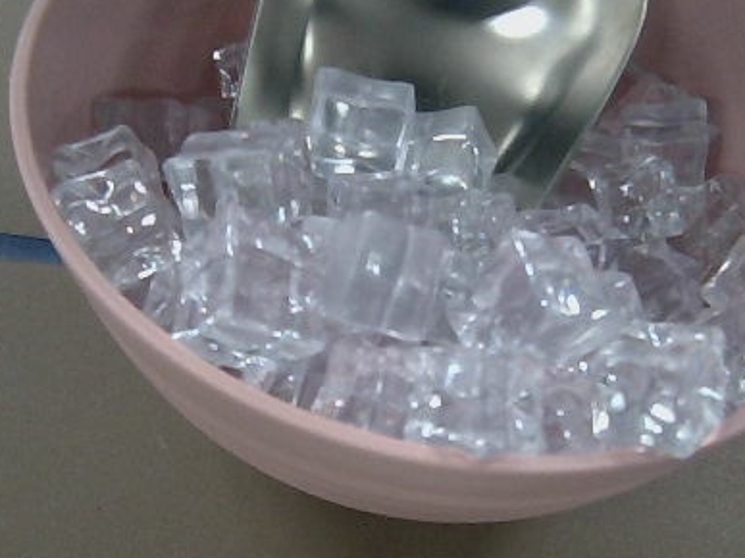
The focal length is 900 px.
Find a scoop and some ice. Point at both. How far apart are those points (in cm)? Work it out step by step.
Scoop: at (495, 0), depth ≈ 25.6 cm
Ice: at (362, 116), depth ≈ 23.9 cm
Difference across the image ≈ 5.3 cm
Depth difference = 25.6 - 23.9 = 1.7 cm
Total distance = √(difference across the image² + depth difference²) = √(5.3² + 1.7²) = 5.6 cm
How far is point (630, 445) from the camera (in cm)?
18.8
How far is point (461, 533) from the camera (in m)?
0.265
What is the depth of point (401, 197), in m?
0.228
